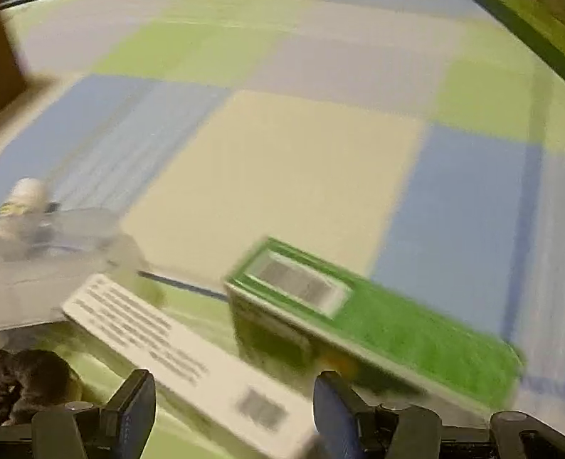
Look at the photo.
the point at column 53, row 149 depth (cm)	36.0
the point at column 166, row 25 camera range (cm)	47.7
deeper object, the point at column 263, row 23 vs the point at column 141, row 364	point at column 263, row 23
